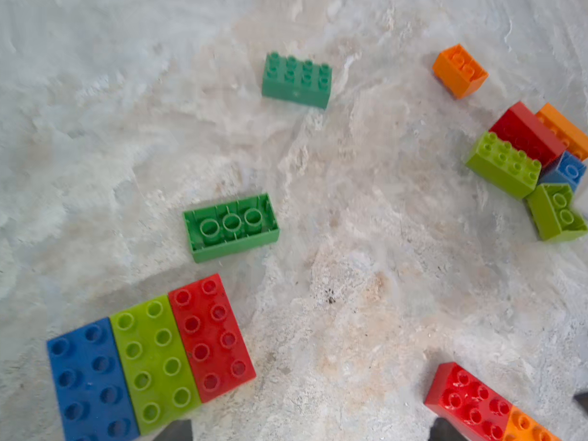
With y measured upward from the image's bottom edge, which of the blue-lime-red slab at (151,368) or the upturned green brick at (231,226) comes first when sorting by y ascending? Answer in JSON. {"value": "the blue-lime-red slab"}
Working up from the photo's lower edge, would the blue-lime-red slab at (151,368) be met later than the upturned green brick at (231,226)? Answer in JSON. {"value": "no"}
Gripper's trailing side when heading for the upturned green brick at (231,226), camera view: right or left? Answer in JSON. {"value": "right"}
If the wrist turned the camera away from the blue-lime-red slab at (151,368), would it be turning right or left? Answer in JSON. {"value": "right"}
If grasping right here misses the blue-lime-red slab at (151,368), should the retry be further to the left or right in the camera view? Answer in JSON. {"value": "left"}
